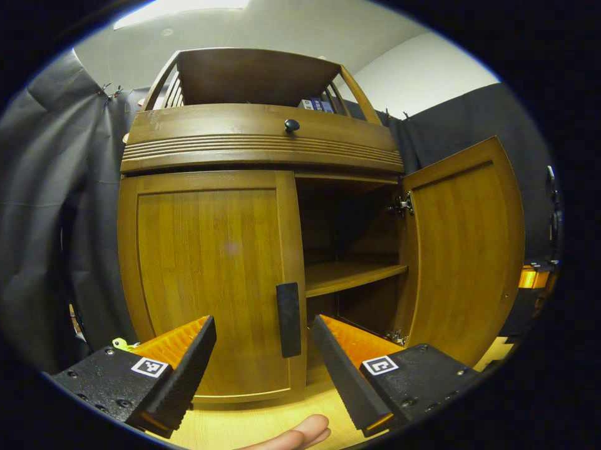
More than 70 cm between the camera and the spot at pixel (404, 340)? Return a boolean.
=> false
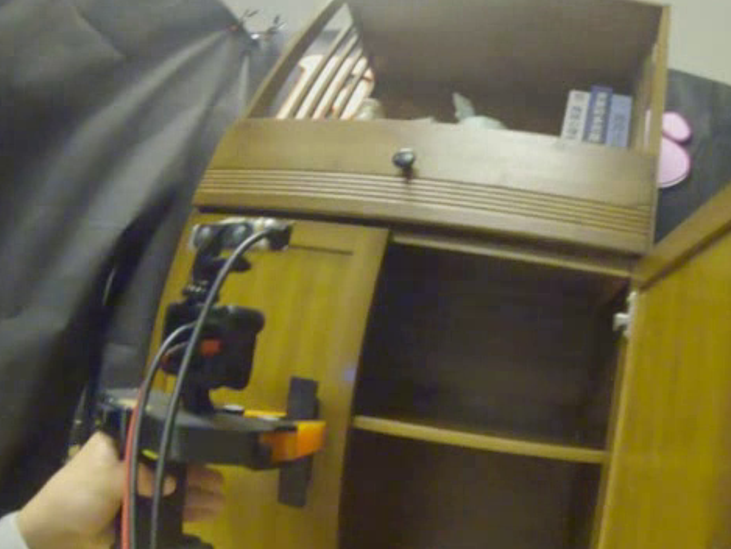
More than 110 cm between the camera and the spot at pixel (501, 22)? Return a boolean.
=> false
